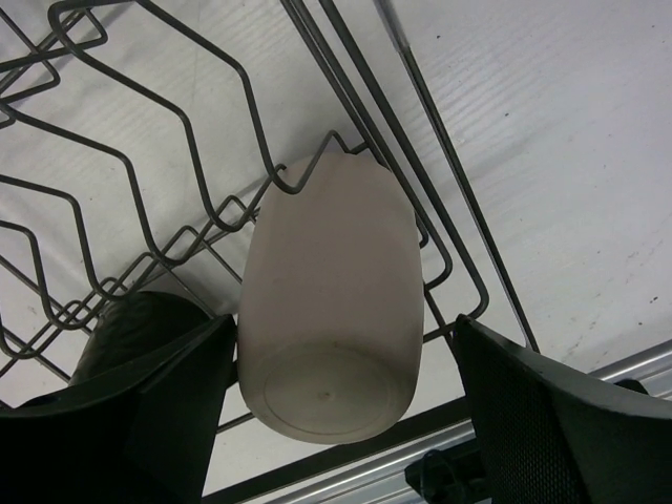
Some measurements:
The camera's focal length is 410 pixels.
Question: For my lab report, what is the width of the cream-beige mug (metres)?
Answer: ~0.062m

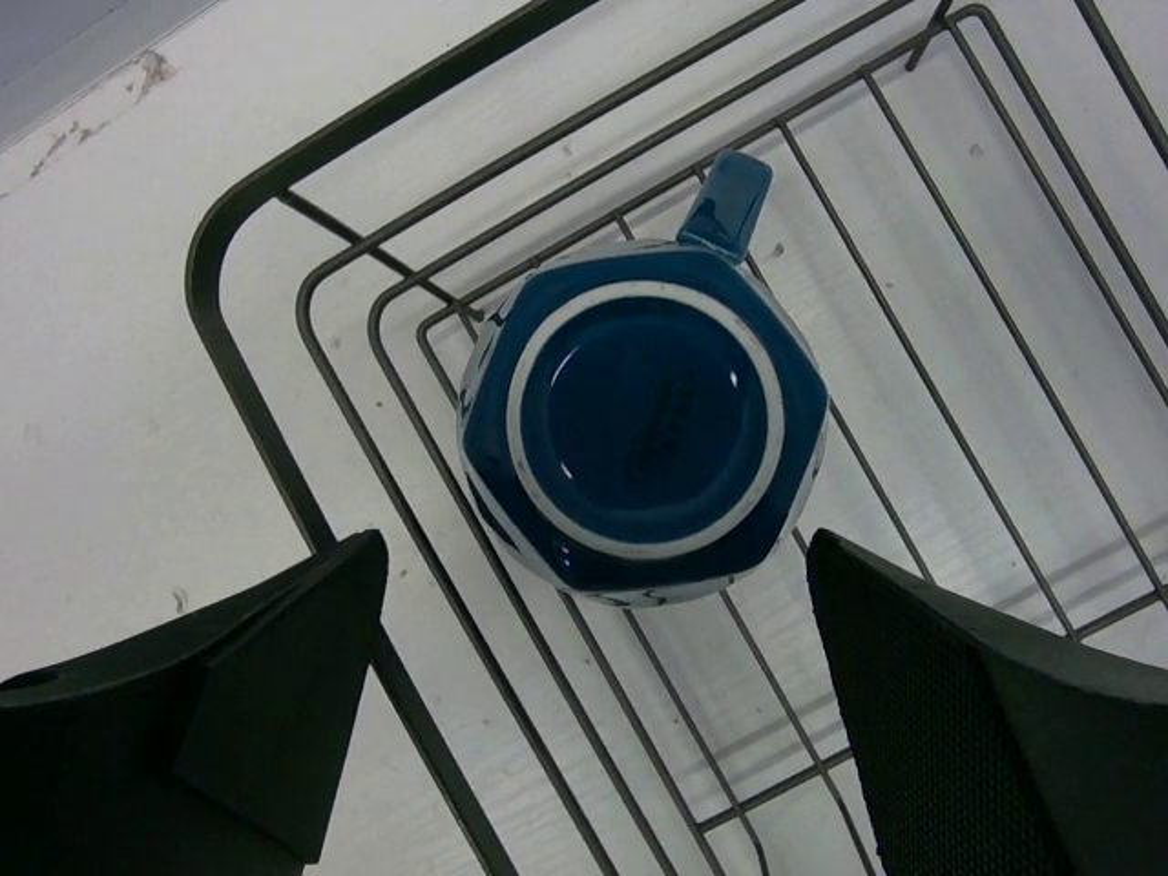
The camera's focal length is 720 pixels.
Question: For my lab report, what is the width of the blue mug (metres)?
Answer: ~0.063m

